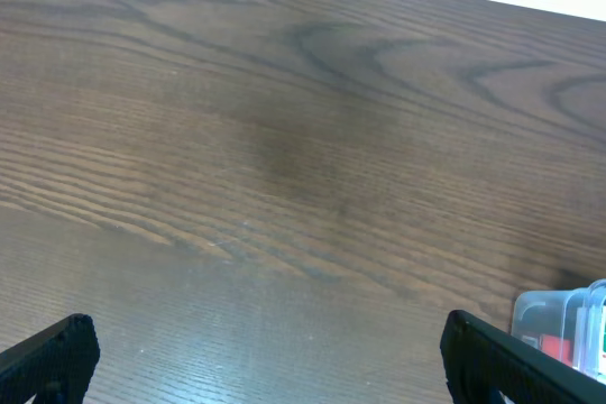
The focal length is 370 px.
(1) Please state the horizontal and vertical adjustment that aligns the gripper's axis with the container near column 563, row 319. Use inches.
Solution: right by 9.8 inches, down by 5.7 inches
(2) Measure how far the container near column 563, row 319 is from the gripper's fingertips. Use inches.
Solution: 12.9 inches
